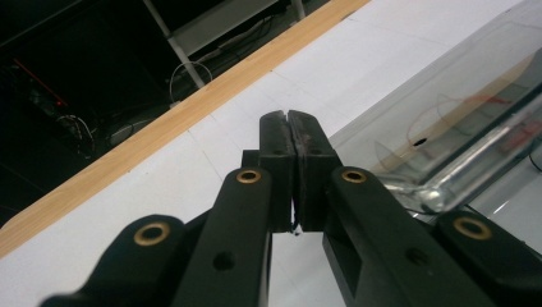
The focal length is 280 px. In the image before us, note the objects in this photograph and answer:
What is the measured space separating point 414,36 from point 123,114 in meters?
1.749

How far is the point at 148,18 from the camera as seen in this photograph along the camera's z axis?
4.352 feet

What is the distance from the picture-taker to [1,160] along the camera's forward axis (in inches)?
39.00

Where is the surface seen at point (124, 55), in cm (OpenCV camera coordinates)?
(-72.7, -48.7, 136.2)

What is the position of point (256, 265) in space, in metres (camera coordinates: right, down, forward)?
(-0.003, 0.021, 0.052)

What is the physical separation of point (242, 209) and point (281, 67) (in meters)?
0.292

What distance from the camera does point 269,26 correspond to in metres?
1.936

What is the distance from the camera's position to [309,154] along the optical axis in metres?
0.090

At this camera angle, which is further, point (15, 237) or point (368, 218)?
point (15, 237)

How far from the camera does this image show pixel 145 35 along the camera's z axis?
1359 mm

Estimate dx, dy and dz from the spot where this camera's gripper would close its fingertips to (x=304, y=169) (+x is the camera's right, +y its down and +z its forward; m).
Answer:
(0.006, 0.010, -0.018)

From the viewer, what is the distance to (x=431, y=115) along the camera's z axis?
0.658 ft

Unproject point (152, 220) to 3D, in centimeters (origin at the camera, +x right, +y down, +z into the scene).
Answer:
(-2.8, 1.6, 6.6)

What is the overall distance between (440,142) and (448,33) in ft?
0.471

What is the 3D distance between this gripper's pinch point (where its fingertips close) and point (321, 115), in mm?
161

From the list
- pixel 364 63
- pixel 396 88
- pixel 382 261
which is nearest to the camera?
pixel 382 261

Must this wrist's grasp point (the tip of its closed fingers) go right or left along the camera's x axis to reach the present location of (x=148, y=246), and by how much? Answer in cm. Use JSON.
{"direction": "left", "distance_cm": 3.1}

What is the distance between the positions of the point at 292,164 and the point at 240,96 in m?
0.249

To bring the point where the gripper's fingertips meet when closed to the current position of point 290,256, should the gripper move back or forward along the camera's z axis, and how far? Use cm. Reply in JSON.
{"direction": "forward", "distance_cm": 7.9}

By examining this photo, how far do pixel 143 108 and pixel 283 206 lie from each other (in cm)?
173.3

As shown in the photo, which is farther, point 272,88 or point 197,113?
point 197,113

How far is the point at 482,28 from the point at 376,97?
122 mm

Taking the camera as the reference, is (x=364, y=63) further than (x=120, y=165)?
No

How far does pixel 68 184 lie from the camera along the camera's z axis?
0.369 metres

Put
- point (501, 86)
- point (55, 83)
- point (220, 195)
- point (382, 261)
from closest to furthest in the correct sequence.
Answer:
point (382, 261), point (220, 195), point (501, 86), point (55, 83)

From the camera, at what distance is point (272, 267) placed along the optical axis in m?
0.186

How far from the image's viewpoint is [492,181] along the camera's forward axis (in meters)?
0.163
